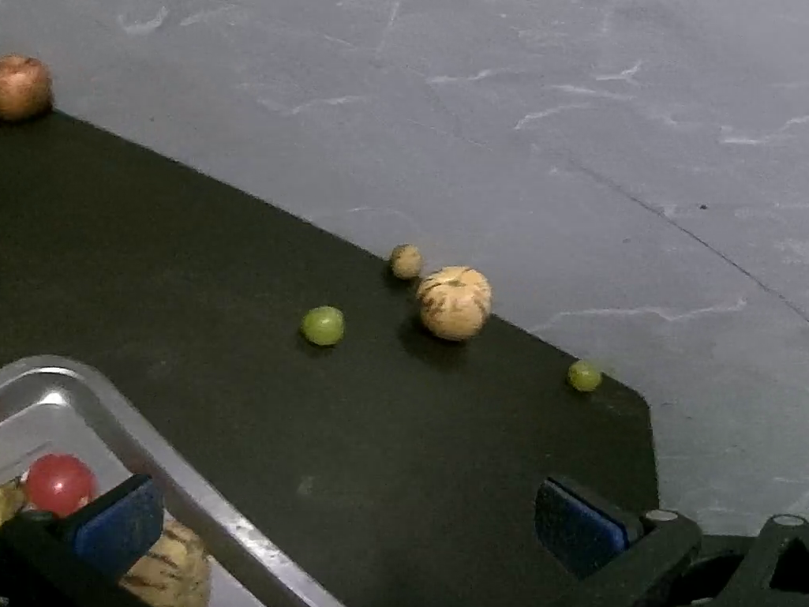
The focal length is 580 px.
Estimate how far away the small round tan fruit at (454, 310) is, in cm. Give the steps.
True size ~ 5.2 cm
Edge pixels: (454, 266), (454, 340)
Size in the image = 340 - 266 = 74 px
Distance = focal length * true size / size in the image = 580 * 5.2 / 74 = 40.8 cm
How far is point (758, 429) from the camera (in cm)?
45.8
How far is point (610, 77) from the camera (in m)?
0.344
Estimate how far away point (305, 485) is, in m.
0.299
